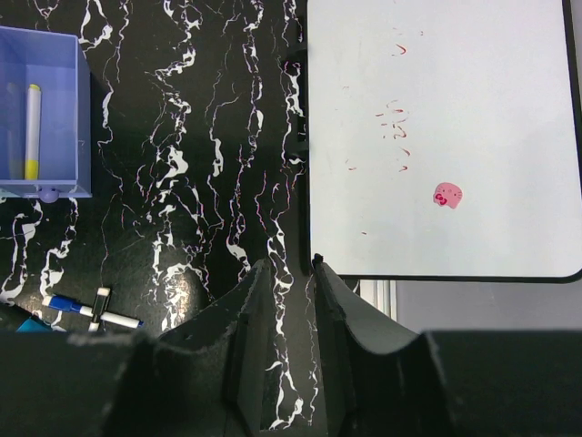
Do I correct left or right to get aligned with the purple bin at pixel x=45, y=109?
Left
What's the remaining forward stroke to the purple bin?
Approx. 30.2 cm
